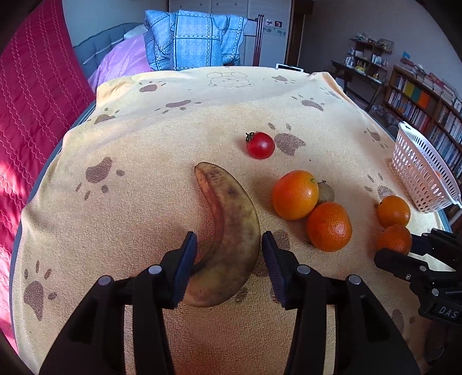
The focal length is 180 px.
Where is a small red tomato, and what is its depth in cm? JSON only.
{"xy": [260, 145], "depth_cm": 17.3}
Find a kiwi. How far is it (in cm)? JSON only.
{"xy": [326, 191], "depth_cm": 13.6}
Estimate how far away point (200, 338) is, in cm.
8.3
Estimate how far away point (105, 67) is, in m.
0.75
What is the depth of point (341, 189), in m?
0.17
